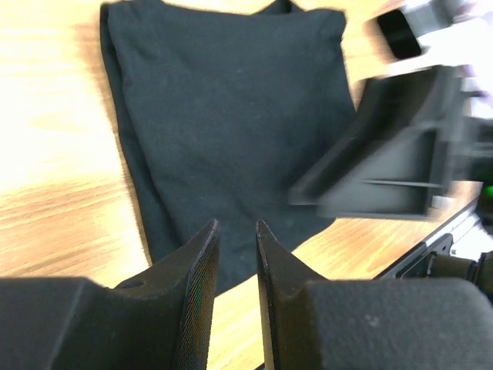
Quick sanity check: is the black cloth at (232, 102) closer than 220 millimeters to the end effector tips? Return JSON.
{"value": true}
